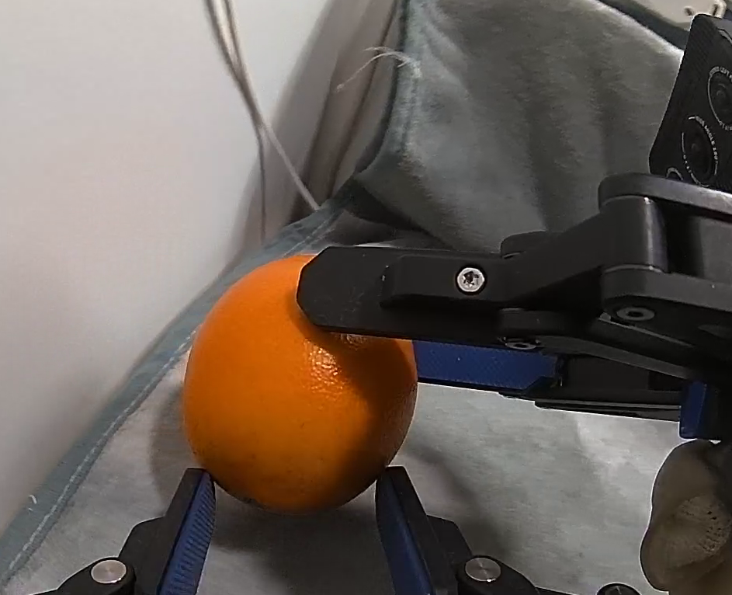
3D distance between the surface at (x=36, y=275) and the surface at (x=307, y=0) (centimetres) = 17.2
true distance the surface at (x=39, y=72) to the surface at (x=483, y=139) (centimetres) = 22.4
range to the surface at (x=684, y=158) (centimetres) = 9.9
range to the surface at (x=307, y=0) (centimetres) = 19.2
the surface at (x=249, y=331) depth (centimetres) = 10.9
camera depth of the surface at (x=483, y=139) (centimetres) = 25.3
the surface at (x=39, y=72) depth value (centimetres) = 7.7
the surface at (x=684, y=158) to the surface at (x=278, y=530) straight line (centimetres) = 16.1
